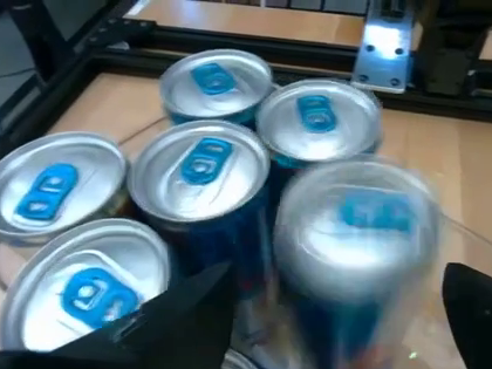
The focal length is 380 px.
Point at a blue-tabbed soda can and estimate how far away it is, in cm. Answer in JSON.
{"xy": [319, 116], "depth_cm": 13.2}
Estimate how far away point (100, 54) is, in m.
0.369
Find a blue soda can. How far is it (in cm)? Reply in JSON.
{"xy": [214, 86], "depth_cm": 14.3}
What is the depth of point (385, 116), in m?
0.329
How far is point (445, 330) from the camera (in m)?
0.226
